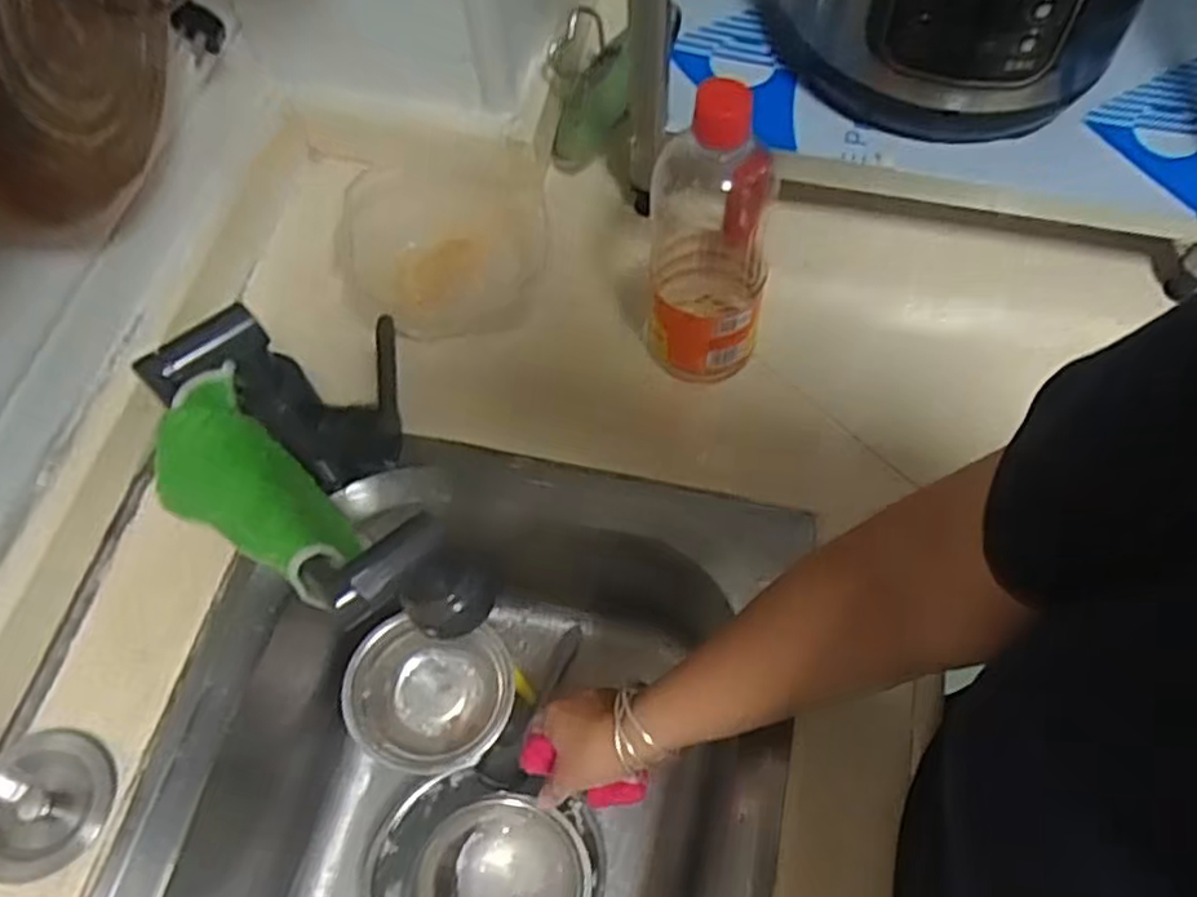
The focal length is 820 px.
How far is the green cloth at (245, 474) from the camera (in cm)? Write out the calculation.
Endpoints: (166, 407), (327, 607)
Real size ≈ 14.0 cm
Size in the image = √((327 − 166)² + (607 − 407)²) = 257 px
Depth = focal length × real size / size in the image = 820 × 14.0 / 257 = 44.7 cm
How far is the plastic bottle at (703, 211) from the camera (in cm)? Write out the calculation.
Endpoints: (724, 77), (693, 383)
Real size ≈ 21.4 cm
Size in the image = √((724 − 693)² + (383 − 77)²) = 308 px
Depth = focal length × real size / size in the image = 820 × 21.4 / 308 = 57.0 cm
